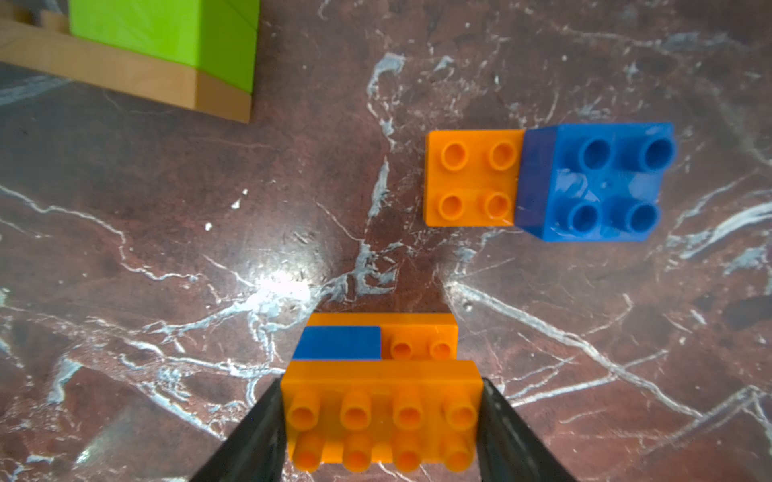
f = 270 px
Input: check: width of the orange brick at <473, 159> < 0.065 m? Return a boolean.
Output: True
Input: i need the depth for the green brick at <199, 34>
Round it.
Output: 0.07 m.
